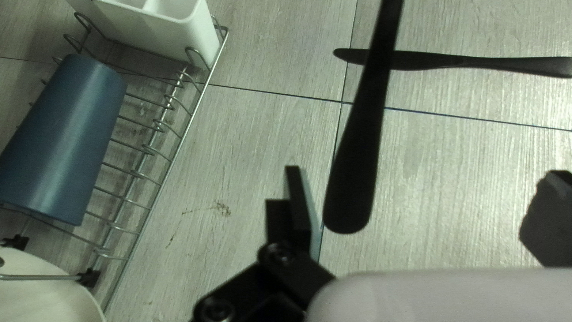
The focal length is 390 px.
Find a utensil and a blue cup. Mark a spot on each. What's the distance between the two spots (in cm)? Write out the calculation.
Utensil: pixel (560, 67), depth ≈ 39.2 cm
Blue cup: pixel (41, 178), depth ≈ 33.0 cm
Offset in the image plane ≈ 49.6 cm
Depth offset = 39.2 - 33.0 = 6.2 cm
Total distance = √(offset in the image plane² + depth offset²) = √(49.6² + 6.2²) = 50.0 cm
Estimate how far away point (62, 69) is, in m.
0.369
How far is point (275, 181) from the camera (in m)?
0.404
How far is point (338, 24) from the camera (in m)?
0.433
